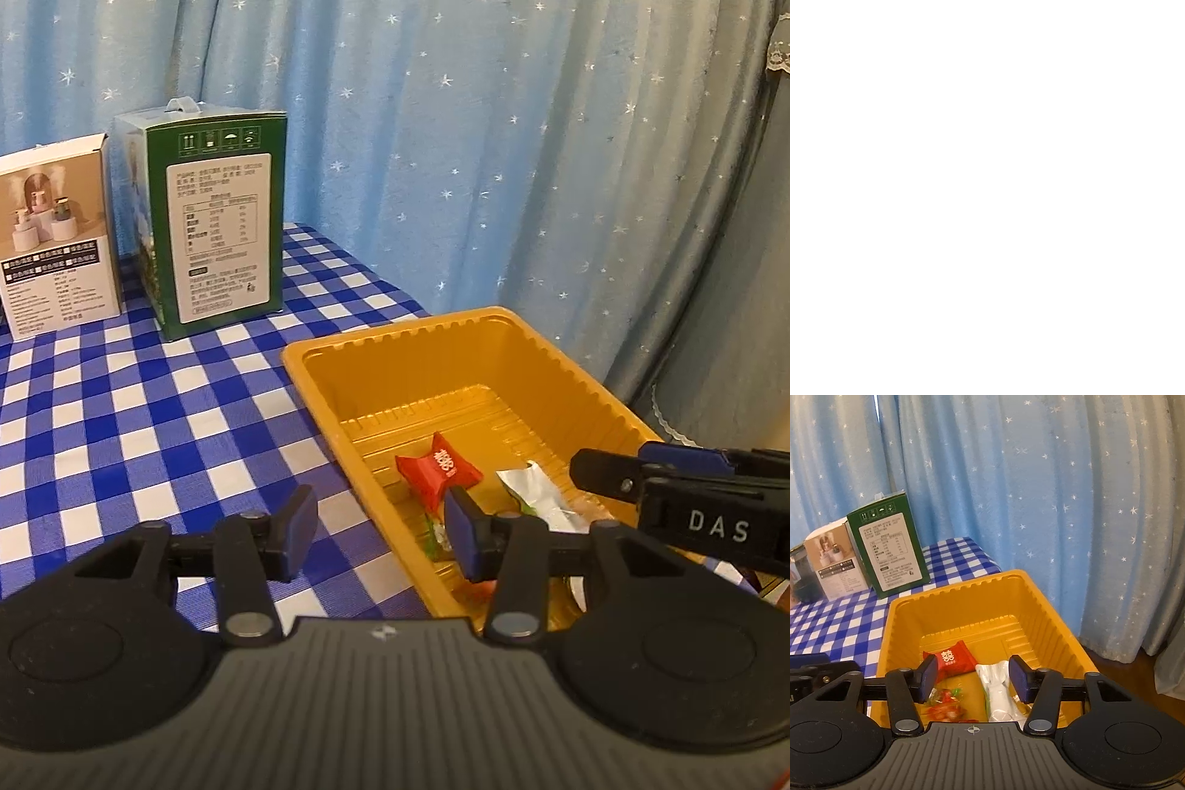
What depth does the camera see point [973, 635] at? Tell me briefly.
The distance between the lens and point [973, 635] is 336 mm.
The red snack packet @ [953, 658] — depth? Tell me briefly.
The red snack packet @ [953, 658] sits 269 mm from the camera.
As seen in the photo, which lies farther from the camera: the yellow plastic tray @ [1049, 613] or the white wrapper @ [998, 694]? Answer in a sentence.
Ranking the yellow plastic tray @ [1049, 613] and the white wrapper @ [998, 694] by depth, the farther comes out as the yellow plastic tray.
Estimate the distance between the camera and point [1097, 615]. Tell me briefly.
Looking through the camera, point [1097, 615] is about 985 mm away.
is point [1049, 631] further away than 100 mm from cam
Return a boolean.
True
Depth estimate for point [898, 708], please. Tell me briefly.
The range from the camera to point [898, 708] is 61 mm.
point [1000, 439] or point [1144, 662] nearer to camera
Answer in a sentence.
In the comparison between point [1000, 439] and point [1144, 662], the closer to the camera is point [1000, 439].
